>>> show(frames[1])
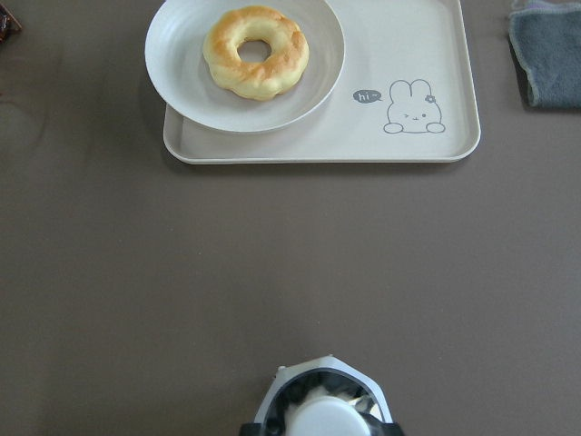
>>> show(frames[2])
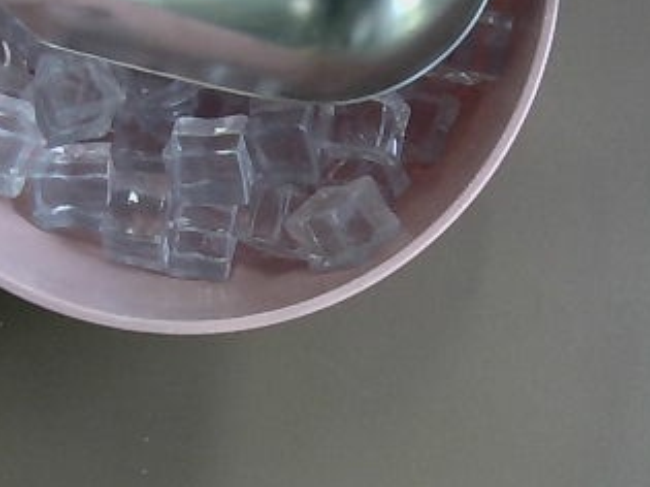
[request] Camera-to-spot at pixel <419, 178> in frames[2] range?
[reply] 29.7 cm
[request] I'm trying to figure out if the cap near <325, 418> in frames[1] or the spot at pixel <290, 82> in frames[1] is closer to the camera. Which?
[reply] the cap near <325, 418> in frames[1]
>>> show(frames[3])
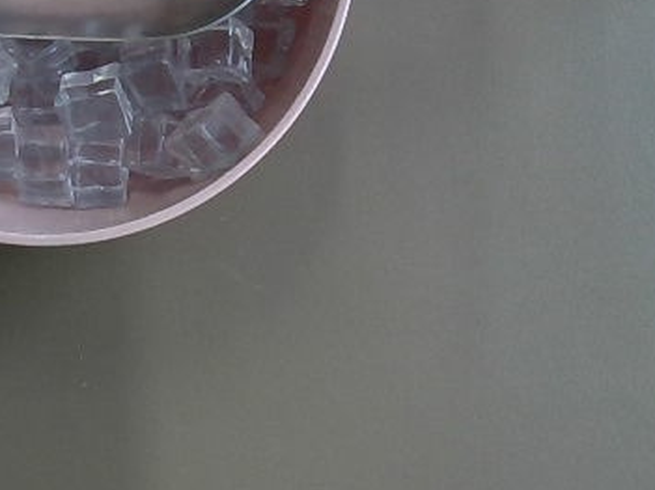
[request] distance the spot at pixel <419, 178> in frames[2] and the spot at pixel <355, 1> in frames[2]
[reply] 6.7 cm
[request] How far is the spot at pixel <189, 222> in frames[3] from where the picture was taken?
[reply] 36.5 cm
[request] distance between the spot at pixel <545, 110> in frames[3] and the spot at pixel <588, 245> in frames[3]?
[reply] 6.0 cm
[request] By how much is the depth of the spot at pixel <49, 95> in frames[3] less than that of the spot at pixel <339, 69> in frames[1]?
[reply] 10.8 cm
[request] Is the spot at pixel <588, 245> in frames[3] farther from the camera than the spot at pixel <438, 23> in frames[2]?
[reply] yes
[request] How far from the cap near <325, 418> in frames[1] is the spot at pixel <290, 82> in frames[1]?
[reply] 31.9 cm
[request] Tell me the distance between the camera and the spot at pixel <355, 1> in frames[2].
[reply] 24.9 cm
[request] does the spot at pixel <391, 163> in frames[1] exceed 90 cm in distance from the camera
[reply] no
